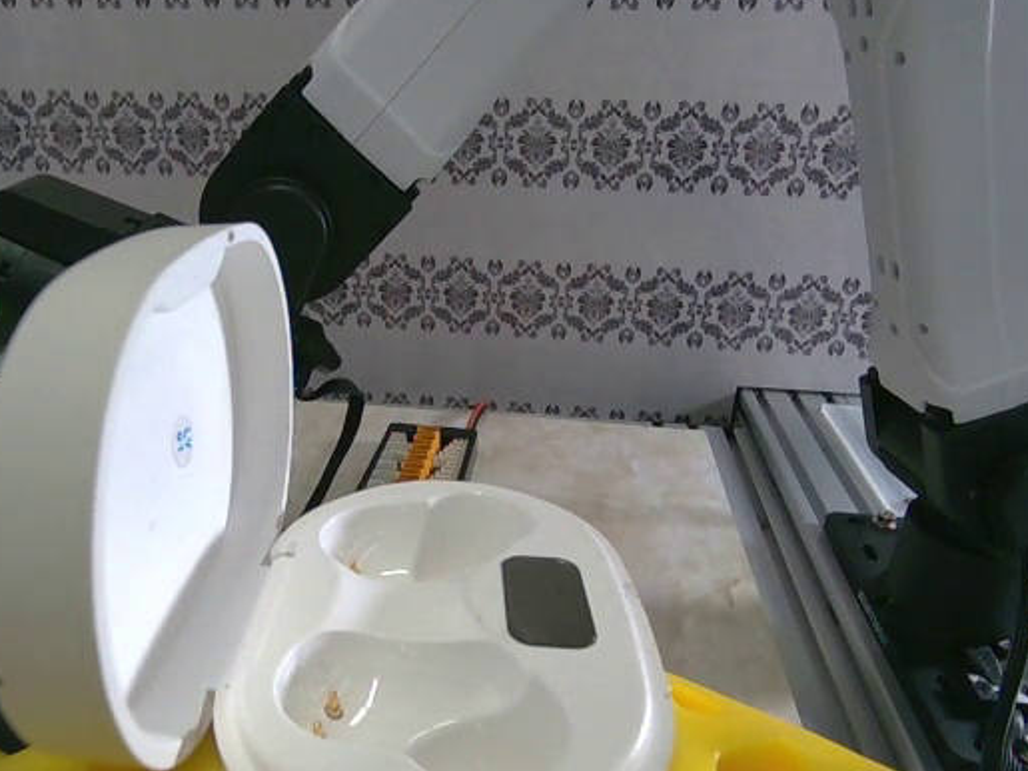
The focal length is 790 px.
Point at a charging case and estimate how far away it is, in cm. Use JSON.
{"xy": [420, 668], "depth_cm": 6.8}
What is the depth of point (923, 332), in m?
0.321
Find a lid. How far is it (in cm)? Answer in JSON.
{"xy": [78, 578], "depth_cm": 4.6}
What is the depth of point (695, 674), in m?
0.386
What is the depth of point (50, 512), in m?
0.046
